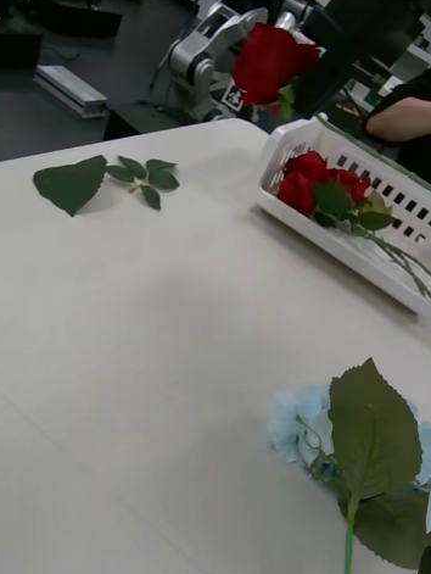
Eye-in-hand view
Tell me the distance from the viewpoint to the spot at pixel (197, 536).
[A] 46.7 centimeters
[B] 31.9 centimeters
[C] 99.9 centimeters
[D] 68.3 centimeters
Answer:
[B]
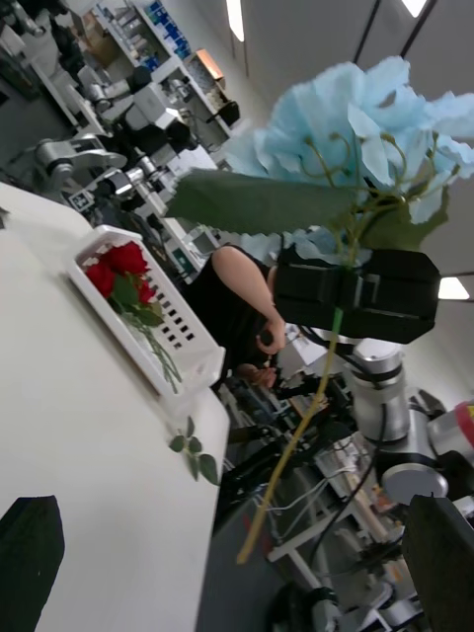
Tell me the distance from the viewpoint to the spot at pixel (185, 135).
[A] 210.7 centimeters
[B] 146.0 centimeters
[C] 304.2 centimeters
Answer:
[A]
